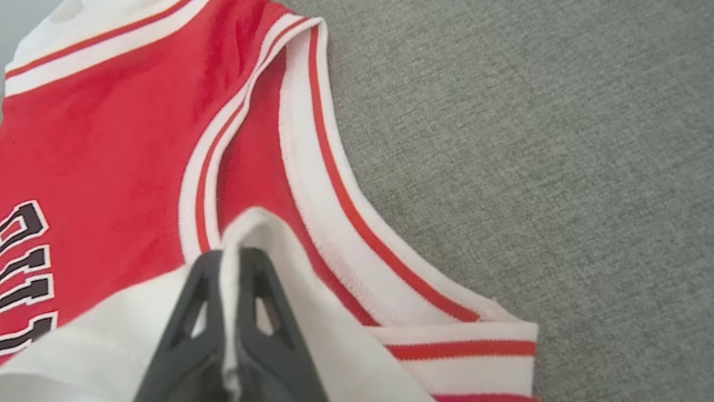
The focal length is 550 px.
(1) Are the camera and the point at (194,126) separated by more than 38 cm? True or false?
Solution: False
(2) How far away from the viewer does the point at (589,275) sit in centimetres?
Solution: 13.7 cm
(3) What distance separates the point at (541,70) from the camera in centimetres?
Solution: 17.4 cm
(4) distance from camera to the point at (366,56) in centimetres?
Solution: 19.3 cm
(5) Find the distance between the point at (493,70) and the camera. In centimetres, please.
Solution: 17.8 cm
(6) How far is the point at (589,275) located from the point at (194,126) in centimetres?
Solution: 12.7 cm
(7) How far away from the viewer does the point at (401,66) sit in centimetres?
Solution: 18.7 cm
